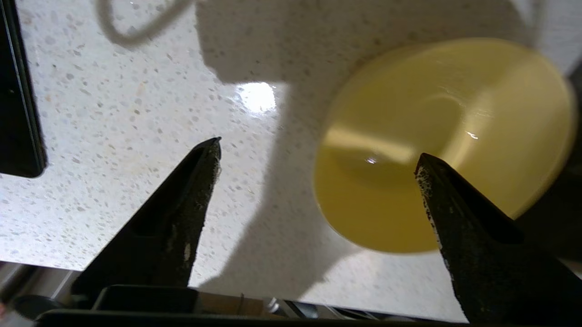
Prompt: Work out how far the point at [338, 275] is from the camera's viewpoint. I need it in mm. A rough figure will do.
Response: About 286 millimetres

Prompt: Calculate the distance from the point at [382, 30] to the point at [338, 275]. I need it in mm. A rough figure will do.
Response: About 217 millimetres

Prompt: Measure the point at [496, 26] to the point at [156, 115], straight line. I need it in mm. A rough figure will do.
Response: About 203 millimetres

Prompt: What's the distance to the point at [496, 26] from the camera position (mm)? A rough figure will do.
Response: About 166 millimetres

